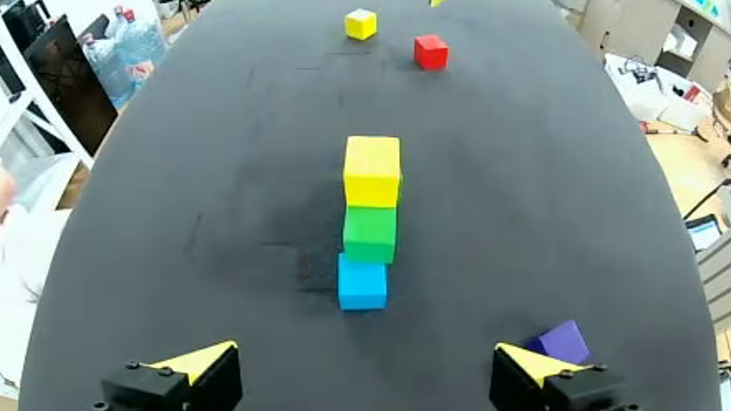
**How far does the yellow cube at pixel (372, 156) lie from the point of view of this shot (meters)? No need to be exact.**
Estimated at 0.19 m.

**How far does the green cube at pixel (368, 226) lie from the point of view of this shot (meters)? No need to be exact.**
Estimated at 0.21 m.

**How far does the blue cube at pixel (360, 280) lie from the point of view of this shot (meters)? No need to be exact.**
Estimated at 0.22 m.

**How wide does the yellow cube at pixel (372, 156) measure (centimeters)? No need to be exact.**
3 cm, roughly.

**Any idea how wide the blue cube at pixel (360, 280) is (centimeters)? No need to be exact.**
It measures about 3 cm.

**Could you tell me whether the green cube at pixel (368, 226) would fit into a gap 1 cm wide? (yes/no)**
no

